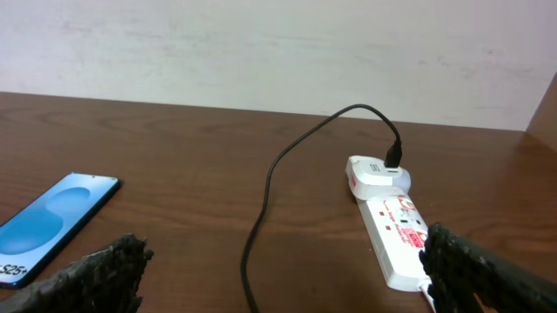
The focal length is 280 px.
- the phone left or right of hand: Left.
- the phone along-axis offset from the fingertips: 15.1 centimeters.
